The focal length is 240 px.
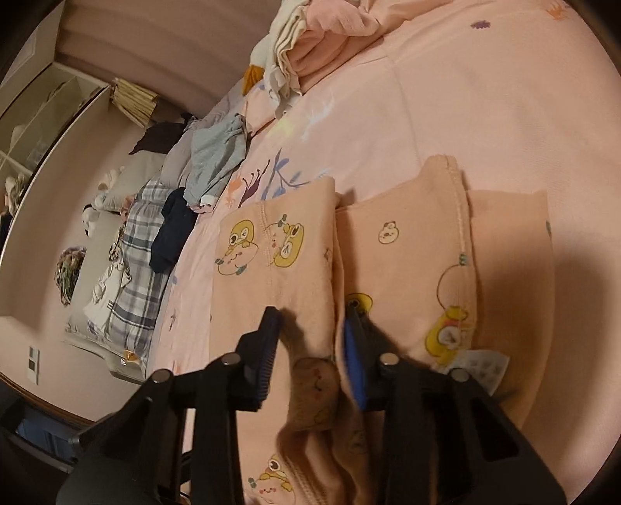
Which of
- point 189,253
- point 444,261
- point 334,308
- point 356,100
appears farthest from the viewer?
point 189,253

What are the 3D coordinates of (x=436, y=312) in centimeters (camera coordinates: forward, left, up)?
(8.6, -5.1, -2.3)

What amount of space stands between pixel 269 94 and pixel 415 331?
506 mm

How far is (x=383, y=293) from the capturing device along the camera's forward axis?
0.109 meters

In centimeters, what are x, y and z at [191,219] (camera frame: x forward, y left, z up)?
(65.3, 36.2, 10.7)

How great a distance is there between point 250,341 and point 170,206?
74.1 cm

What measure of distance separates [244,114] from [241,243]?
513 millimetres

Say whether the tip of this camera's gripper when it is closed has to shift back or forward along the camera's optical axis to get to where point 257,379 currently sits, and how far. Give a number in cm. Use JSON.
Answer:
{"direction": "back", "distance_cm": 5.9}

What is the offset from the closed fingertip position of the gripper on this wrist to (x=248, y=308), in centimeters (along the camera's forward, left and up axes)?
(1.3, 4.0, 0.3)

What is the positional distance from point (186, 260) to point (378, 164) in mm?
568

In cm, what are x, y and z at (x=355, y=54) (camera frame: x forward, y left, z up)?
(29.8, -7.5, 34.4)

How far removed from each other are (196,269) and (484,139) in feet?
1.567

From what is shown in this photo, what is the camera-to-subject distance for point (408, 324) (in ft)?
0.306

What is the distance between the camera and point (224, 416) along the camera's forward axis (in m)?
0.051

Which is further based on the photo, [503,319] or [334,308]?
[334,308]

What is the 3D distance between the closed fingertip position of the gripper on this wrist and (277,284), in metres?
0.029

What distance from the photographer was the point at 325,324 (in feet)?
0.347

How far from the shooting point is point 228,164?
0.539m

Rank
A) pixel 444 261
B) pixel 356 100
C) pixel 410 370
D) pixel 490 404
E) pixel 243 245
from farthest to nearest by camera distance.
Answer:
pixel 356 100 → pixel 243 245 → pixel 444 261 → pixel 410 370 → pixel 490 404

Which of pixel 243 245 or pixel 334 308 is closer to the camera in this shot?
pixel 334 308

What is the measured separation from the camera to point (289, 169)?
28.0cm

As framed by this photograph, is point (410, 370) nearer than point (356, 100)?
Yes

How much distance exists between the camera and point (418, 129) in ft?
0.469

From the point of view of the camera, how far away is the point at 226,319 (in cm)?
15.6

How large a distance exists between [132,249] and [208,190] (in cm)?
50.5

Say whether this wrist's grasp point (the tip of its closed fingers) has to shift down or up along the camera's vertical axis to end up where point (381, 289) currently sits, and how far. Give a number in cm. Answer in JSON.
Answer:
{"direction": "up", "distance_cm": 2.0}

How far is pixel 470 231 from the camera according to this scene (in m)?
0.090
